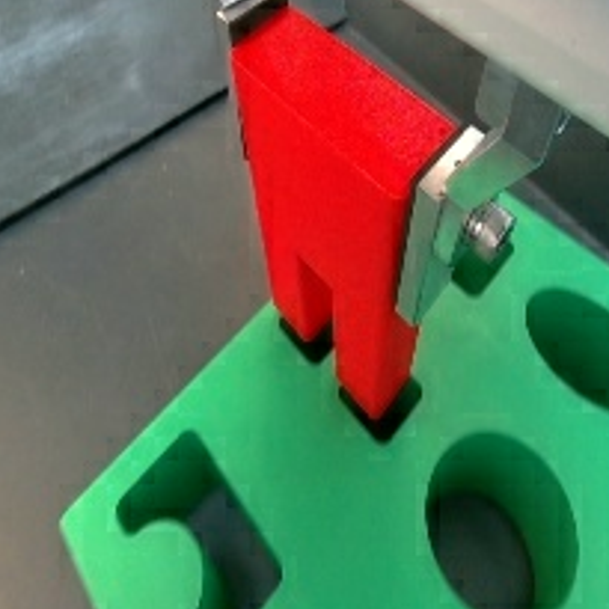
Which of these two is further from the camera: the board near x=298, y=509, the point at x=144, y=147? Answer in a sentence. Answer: From the camera's viewpoint, the farther of the board near x=298, y=509 and the point at x=144, y=147 is the point at x=144, y=147.
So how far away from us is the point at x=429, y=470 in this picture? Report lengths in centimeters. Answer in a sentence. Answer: Measured from the camera, the point at x=429, y=470 is 17.7 centimeters away.
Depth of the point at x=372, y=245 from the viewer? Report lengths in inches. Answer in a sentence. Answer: Relative to the camera, the point at x=372, y=245 sits at a depth of 4.9 inches.
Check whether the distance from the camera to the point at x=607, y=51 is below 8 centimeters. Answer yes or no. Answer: Yes
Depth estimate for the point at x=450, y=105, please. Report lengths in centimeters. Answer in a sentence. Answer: The point at x=450, y=105 sits 34.8 centimeters from the camera.
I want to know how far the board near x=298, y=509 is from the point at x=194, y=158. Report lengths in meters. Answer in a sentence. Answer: The distance separating the board near x=298, y=509 and the point at x=194, y=158 is roughly 0.235 meters.
